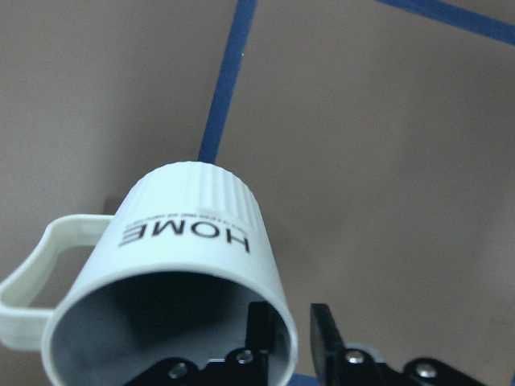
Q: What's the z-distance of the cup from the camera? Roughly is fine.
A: 12 centimetres
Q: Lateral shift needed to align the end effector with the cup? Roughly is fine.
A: left: 4 centimetres
